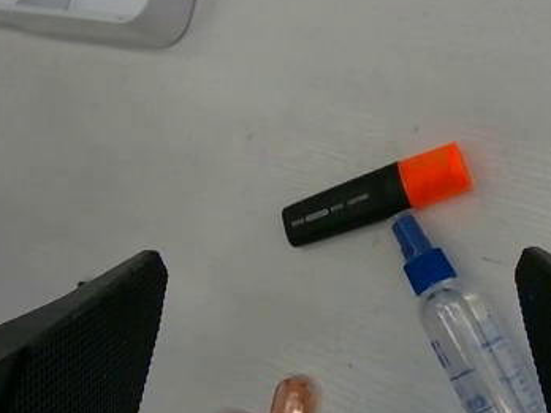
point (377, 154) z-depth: 34.3 centimeters
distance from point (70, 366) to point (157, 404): 29.7 centimeters
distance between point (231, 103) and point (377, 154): 10.2 centimeters
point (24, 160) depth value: 45.9 centimeters
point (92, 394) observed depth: 11.3 centimeters
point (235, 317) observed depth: 36.9 centimeters
